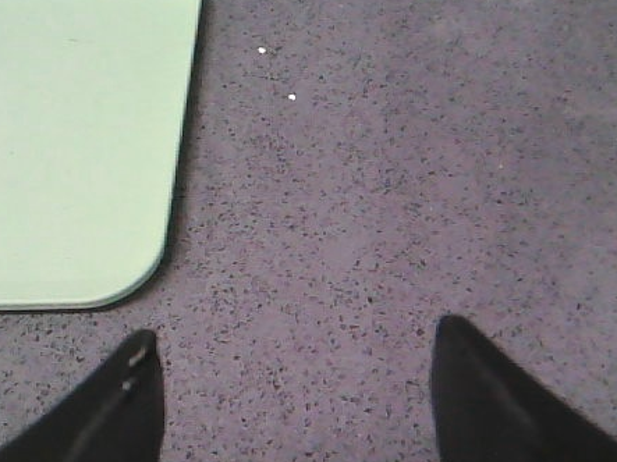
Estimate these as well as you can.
1. Give me the difference in range between the spot at pixel (603, 245) and the spot at pixel (50, 419), the first being farther.
253 millimetres.
2. Give me the difference in range between the spot at pixel (404, 60) and the spot at pixel (300, 216), the first being farther.
69 millimetres.
3. Give me the difference in range between the spot at pixel (311, 99) and the spot at pixel (542, 242), the first being farther.
65 millimetres.
4. what is distance between the spot at pixel (603, 245) and the spot at pixel (29, 192)
293 millimetres.
